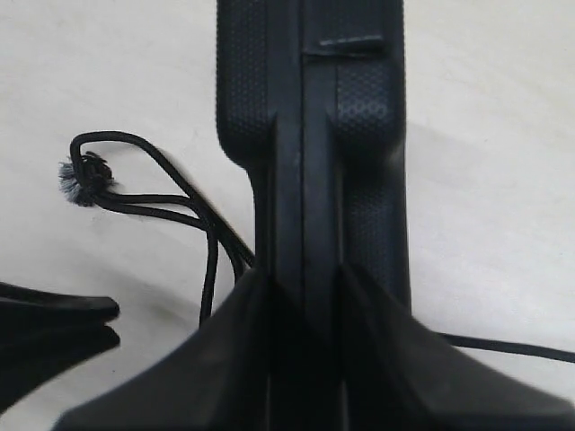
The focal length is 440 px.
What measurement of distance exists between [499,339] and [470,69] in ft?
0.637

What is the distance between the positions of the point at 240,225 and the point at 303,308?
0.756ft

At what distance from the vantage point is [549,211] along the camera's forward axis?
31.3 cm

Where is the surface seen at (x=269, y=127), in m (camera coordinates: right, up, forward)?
(-0.004, 0.017, 0.119)

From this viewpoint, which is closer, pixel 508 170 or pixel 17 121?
pixel 508 170

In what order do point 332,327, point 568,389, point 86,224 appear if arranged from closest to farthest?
point 332,327 → point 568,389 → point 86,224

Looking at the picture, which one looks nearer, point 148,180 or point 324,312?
point 324,312

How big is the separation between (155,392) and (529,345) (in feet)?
1.025

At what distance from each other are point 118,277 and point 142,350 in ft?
0.191

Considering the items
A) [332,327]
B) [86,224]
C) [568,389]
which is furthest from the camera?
[86,224]

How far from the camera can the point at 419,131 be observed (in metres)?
0.330

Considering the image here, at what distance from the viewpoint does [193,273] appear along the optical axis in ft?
1.107

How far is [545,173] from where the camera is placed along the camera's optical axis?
1.038 ft

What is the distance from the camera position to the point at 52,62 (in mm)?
373

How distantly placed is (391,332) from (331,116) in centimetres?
5.8

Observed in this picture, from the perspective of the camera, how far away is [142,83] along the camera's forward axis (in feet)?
1.185

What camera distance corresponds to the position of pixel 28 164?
0.364 metres

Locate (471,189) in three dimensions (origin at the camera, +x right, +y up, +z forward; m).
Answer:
(0.133, 0.000, 0.321)

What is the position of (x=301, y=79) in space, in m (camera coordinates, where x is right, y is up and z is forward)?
(0.004, 0.030, 0.119)

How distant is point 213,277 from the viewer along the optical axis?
334 mm

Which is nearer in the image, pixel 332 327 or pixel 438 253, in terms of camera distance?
pixel 332 327

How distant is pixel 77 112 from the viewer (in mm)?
365

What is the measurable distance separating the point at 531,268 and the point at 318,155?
26.1cm
